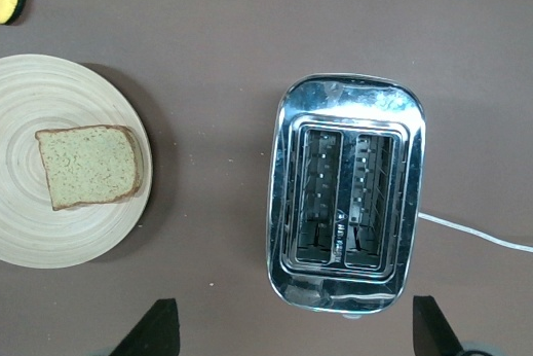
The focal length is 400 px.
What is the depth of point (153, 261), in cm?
61.0
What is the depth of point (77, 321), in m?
0.62
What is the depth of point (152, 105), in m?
0.58
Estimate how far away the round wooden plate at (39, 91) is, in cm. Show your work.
Real size ≈ 29.4 cm
Edge pixels: (71, 62), (71, 264)
Apparent size = 264 − 62 = 202 px
Depth = focal length × real size ÷ apparent size = 400 × 29.4 ÷ 202 = 58.2 cm
